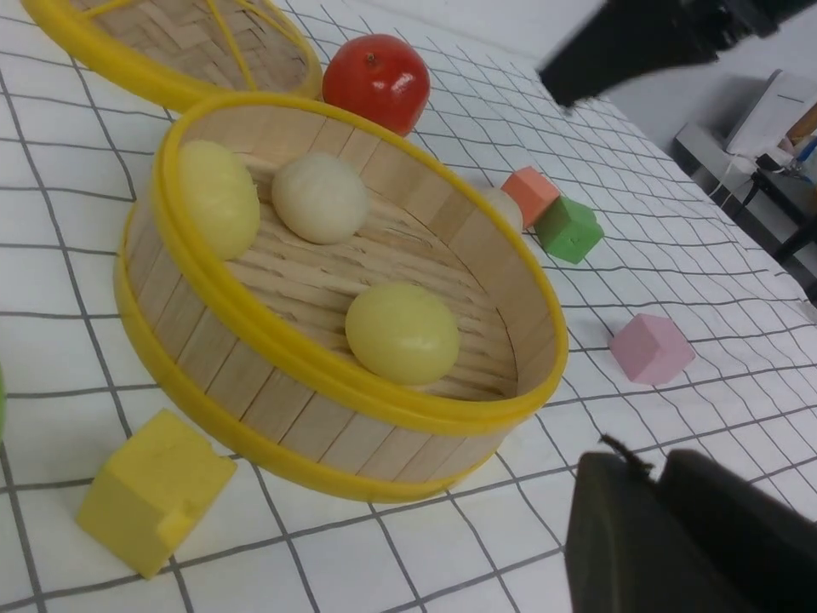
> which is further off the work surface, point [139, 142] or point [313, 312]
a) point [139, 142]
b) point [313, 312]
b)
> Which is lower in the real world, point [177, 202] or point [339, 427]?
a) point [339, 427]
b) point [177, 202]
a)
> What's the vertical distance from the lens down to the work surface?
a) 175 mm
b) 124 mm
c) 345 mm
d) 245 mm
d)
